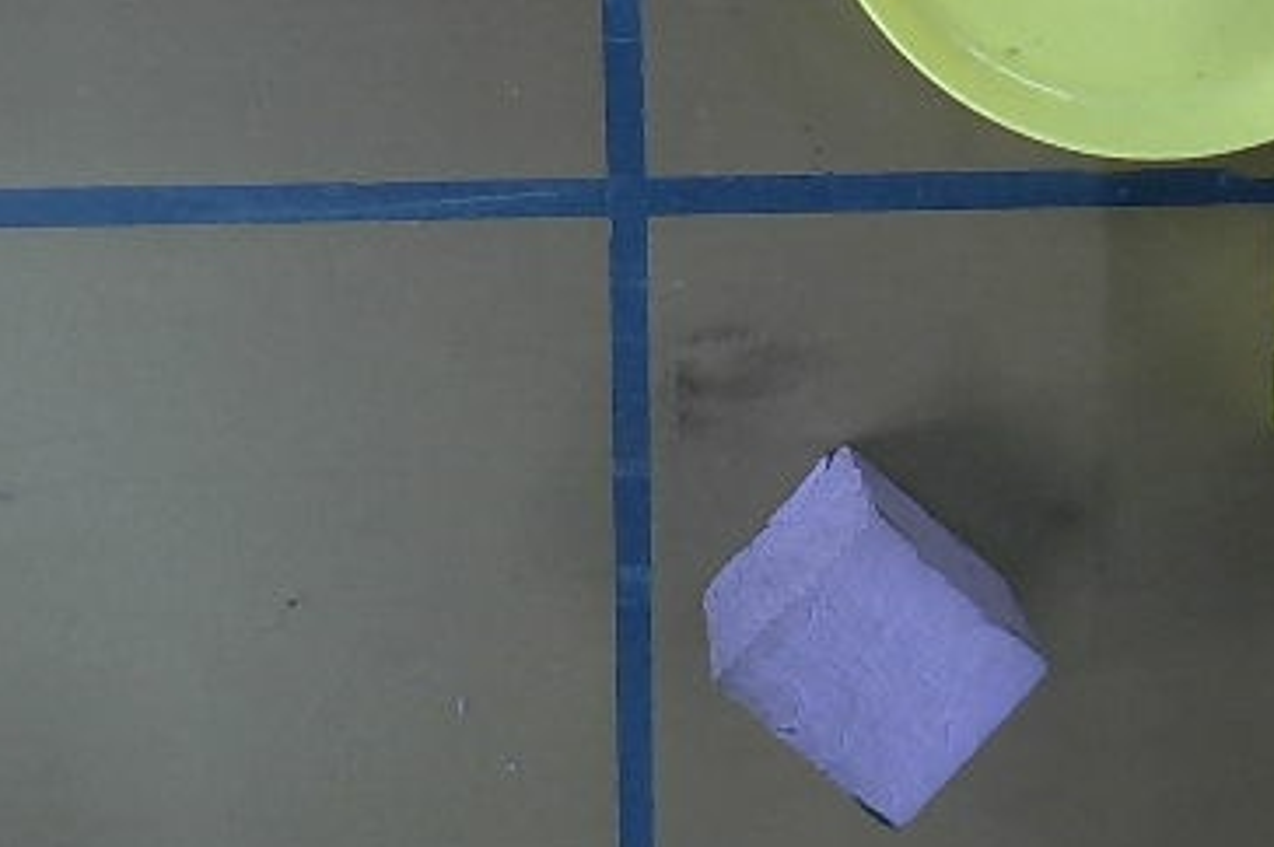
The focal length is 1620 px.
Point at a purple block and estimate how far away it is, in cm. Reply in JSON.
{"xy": [869, 635], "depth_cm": 38.5}
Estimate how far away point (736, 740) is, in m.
0.456
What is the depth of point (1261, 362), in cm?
43.3
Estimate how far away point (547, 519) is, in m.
0.435
